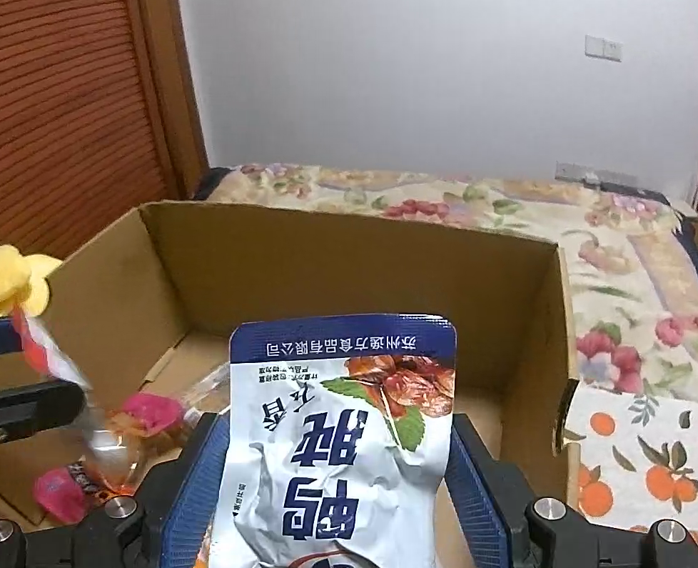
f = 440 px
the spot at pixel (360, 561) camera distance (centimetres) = 9
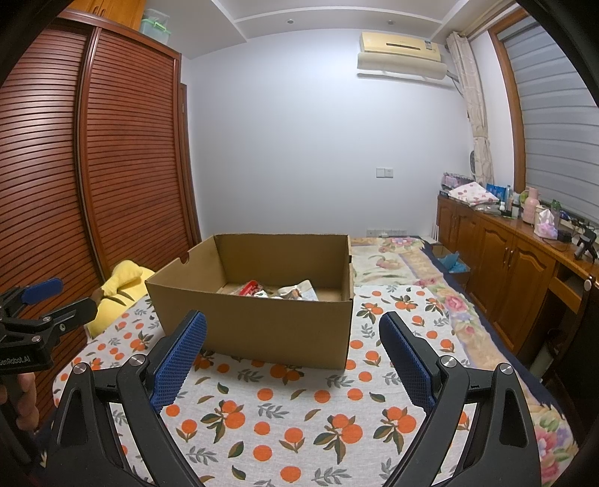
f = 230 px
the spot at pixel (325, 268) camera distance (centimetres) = 49
